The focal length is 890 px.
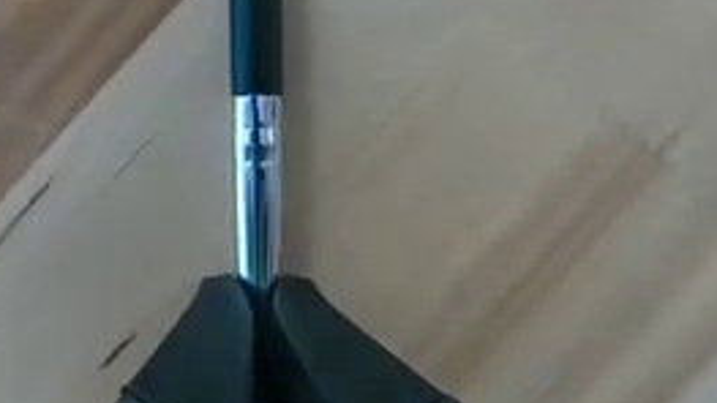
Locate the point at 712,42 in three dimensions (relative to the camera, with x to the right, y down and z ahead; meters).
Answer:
(0.032, -0.015, 0.089)

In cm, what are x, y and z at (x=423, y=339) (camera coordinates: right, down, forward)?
(0.6, 1.4, 9.1)

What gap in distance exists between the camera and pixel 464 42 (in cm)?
8.6

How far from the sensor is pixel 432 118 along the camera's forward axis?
0.287 feet

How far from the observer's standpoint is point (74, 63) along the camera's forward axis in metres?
0.083

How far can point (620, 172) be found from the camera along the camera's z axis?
0.090 meters

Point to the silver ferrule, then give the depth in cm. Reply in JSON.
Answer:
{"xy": [257, 235], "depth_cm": 8.8}

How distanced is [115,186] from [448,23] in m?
0.036

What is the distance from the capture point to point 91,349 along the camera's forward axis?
88 mm

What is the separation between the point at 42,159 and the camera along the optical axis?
8.4cm

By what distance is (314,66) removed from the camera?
0.281 ft

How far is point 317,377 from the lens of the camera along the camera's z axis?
8.0 cm

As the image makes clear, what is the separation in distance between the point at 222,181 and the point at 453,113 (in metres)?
0.023

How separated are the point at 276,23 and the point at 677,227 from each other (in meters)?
0.043
